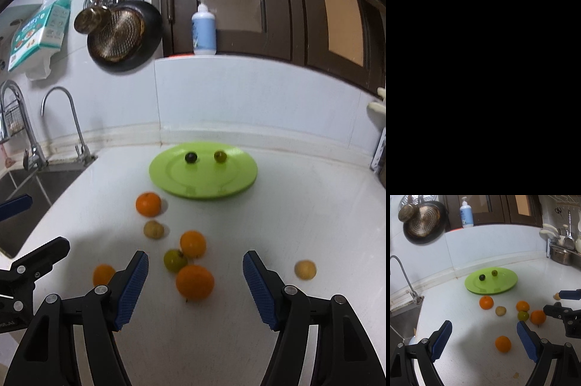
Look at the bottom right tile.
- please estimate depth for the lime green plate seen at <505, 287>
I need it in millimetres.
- Maybe 330 mm.
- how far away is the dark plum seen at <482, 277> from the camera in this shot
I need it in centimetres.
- About 39.9 cm.
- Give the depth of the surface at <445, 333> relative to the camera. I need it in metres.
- Depth: 0.087 m.
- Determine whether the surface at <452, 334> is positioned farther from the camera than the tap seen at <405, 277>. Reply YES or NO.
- NO
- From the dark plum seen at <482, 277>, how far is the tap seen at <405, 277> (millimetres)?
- It comes to 344 mm.
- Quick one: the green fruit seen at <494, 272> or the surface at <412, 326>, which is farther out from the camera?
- The more distant is the green fruit seen at <494, 272>.
